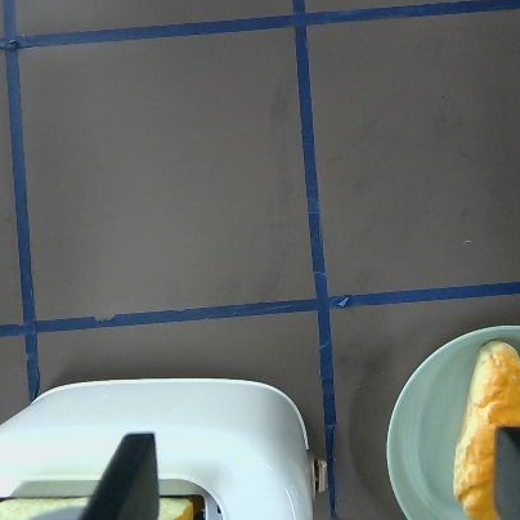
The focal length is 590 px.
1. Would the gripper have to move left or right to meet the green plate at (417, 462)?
right
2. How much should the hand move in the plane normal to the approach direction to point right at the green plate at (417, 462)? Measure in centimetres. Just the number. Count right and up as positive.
(10.2, -16.5)
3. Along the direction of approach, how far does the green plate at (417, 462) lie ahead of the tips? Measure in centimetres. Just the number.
32.0
